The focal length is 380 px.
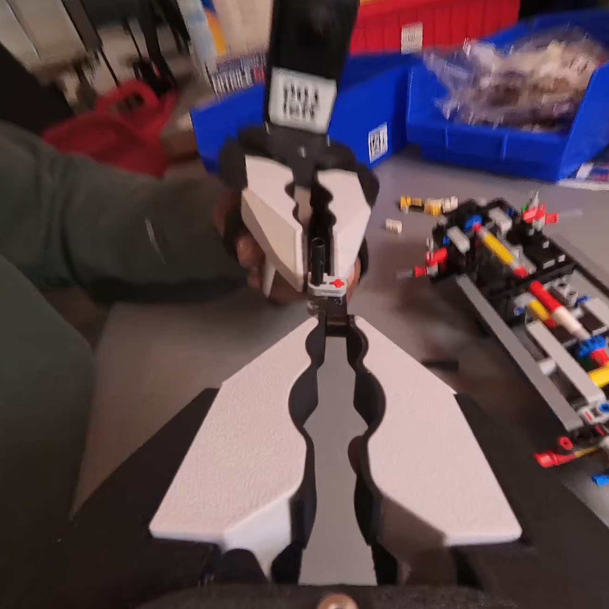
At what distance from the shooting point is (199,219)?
0.343m

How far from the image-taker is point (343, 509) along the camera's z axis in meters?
0.186

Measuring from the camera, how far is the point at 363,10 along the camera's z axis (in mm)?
713

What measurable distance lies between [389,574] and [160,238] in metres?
0.312

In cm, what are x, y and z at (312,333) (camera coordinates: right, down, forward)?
(0.3, 1.0, 11.9)

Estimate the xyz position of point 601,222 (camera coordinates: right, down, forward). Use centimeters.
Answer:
(27.0, -7.2, 33.0)

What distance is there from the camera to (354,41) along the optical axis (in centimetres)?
74.3

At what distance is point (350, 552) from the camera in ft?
0.555

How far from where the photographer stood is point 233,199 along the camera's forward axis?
25.0cm

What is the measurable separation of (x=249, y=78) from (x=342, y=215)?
97.3cm

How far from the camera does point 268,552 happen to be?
0.216 ft

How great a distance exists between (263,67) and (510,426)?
104.1 cm

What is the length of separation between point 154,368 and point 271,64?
228 mm

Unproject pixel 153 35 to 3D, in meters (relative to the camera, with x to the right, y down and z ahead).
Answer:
(-1.321, -2.367, 3.928)

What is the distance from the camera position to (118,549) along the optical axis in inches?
2.33

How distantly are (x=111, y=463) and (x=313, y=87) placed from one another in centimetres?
27.1

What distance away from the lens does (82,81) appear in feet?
13.983
